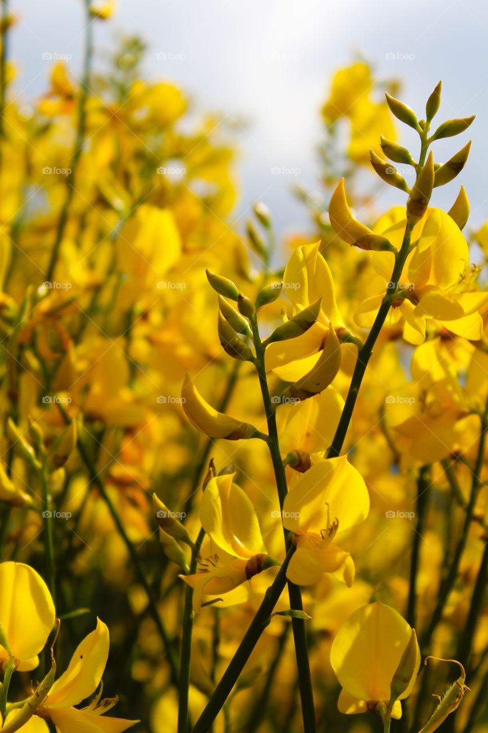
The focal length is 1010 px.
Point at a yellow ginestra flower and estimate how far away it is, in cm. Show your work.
Position in the image: (302, 296)
Endpoints: (298, 379), (316, 242)
Size in pixels = sqrt((316 - 298)^2 + (379 - 242)^2) = 138 px
Physical size ≈ 2.7 cm
Depth = focal length * physical size / size in pixels = 1010 * 2.7 / 138 = 19.8 cm
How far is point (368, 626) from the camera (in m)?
0.18
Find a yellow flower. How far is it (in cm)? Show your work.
Position in the image: (227, 540)
Endpoints: (223, 593), (232, 476)
Size in pixels = sqrt((232 - 223)^2 + (593 - 476)^2) = 117 px
Physical size ≈ 2.1 cm
Depth = focal length * physical size / size in pixels = 1010 * 2.1 / 117 = 18.1 cm
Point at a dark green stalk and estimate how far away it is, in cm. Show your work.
Position in the image: (418, 537)
Endpoints: (409, 623), (425, 465)
Size in pixels = sqrt((425 - 409)^2 + (623 - 465)^2) = 159 px
Physical size ≈ 4.2 cm
Depth = focal length * physical size / size in pixels = 1010 * 4.2 / 159 = 26.7 cm
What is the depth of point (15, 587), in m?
0.18
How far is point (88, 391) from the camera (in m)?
0.31
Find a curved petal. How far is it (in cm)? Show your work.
Position in the image: (82, 670)
Endpoints: (56, 707), (107, 629)
Size in pixels = sqrt((107 - 56)^2 + (707 - 629)^2) = 93 px
Physical size ≈ 1.6 cm
Depth = focal length * physical size / size in pixels = 1010 * 1.6 / 93 = 17.4 cm
